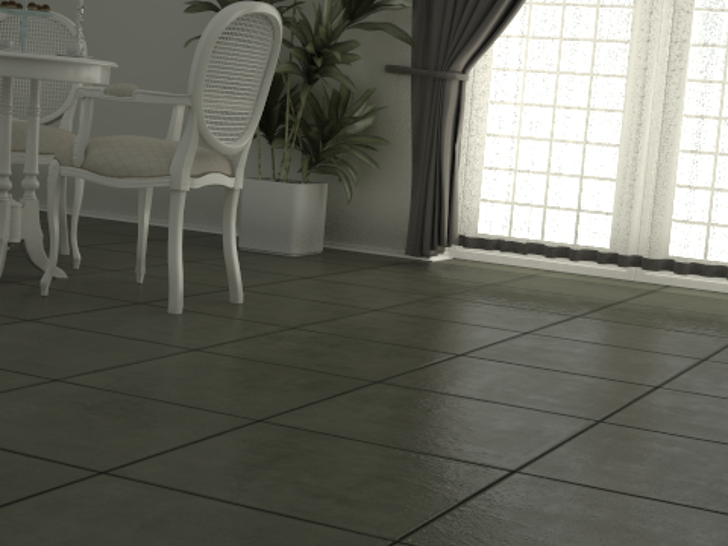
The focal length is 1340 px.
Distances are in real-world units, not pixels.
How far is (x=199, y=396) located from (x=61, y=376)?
1.22 feet

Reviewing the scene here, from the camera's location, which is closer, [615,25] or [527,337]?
[527,337]

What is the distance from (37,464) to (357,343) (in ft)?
5.74

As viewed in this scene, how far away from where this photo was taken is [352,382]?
3570 mm

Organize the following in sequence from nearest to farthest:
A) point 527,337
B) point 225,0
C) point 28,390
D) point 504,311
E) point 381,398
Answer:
point 28,390, point 381,398, point 527,337, point 504,311, point 225,0

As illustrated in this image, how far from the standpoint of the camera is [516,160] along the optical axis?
21.4 ft

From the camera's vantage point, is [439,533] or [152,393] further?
[152,393]

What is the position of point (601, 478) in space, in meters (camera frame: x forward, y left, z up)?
(2.79, -0.49, -0.43)

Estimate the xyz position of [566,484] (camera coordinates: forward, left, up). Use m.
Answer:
(2.72, -0.41, -0.43)

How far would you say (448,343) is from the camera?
433cm

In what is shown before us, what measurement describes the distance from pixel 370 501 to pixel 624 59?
417 cm

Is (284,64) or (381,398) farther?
(284,64)

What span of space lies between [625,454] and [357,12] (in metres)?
3.89

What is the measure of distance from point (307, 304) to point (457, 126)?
73.5 inches

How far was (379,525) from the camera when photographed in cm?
235

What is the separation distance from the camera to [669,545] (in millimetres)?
2373

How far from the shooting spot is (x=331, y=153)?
6741 mm

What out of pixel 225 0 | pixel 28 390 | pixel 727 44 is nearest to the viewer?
pixel 28 390

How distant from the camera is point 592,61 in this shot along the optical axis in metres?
6.31

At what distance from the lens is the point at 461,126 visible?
6.46 metres

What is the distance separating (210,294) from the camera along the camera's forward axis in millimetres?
4986

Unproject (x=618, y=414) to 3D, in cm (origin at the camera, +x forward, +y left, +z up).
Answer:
(344, -65, -36)

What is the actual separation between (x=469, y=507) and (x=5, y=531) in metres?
0.85
